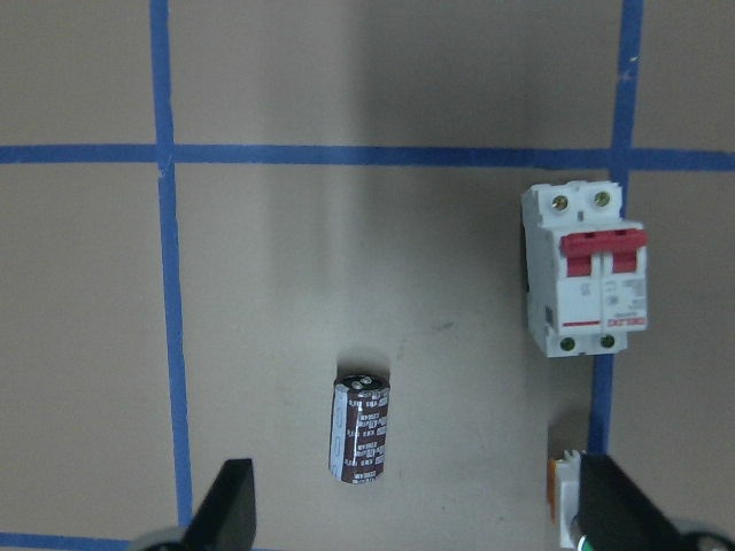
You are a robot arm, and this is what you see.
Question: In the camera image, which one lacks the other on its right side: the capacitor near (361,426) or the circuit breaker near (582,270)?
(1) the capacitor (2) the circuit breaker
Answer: 2

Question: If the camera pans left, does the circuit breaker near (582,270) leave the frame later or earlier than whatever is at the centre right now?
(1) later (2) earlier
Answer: 2

